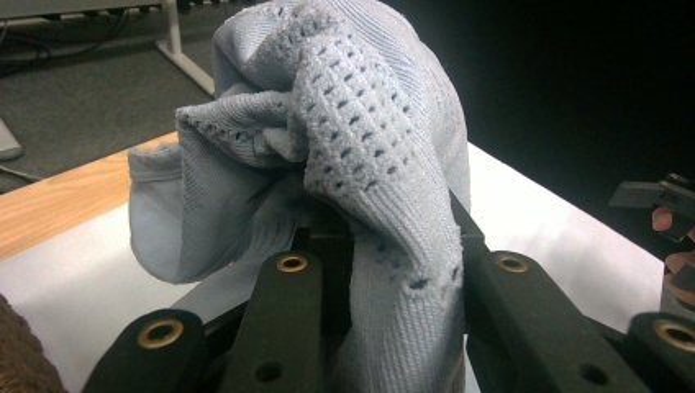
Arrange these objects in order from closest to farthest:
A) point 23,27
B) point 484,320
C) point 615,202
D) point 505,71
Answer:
point 484,320 → point 615,202 → point 505,71 → point 23,27

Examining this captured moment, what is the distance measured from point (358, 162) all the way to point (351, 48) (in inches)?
0.95

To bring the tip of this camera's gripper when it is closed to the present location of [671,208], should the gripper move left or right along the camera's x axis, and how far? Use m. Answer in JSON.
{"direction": "right", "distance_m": 0.282}

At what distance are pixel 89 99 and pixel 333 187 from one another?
1.702 meters

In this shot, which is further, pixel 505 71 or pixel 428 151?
pixel 505 71

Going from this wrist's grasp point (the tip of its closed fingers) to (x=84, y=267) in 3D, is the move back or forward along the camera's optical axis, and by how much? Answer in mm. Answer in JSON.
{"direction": "forward", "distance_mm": 192}

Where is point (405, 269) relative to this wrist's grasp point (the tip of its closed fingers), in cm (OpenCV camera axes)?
(0.2, 0.6, -4.5)

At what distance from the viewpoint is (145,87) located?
150.6 cm

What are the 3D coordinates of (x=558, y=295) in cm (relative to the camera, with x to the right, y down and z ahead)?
(3.8, 1.8, 6.3)

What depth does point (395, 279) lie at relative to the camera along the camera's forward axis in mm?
70

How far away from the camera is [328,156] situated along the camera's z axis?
2.70 inches

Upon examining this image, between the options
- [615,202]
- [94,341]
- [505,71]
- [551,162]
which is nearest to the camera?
[94,341]

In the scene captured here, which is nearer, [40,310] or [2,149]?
[40,310]

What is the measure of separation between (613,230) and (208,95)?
5.032 feet

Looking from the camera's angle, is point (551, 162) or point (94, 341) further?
point (551, 162)

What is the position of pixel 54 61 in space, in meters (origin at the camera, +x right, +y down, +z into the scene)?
(-1.241, -0.578, 1.497)

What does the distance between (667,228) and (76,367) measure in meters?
0.502

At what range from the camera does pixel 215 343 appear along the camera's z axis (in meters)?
0.066

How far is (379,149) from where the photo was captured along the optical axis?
0.068m

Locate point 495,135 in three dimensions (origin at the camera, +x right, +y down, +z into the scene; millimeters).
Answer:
(322, -136, 773)

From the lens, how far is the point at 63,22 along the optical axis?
1.694m

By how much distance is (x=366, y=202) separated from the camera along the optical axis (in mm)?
68

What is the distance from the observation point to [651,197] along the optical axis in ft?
1.075

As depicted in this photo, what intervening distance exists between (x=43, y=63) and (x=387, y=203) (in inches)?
77.79

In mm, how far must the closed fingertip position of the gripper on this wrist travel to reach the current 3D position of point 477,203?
400

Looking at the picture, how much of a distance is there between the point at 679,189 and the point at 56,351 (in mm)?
535

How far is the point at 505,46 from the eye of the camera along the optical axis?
73.0 centimetres
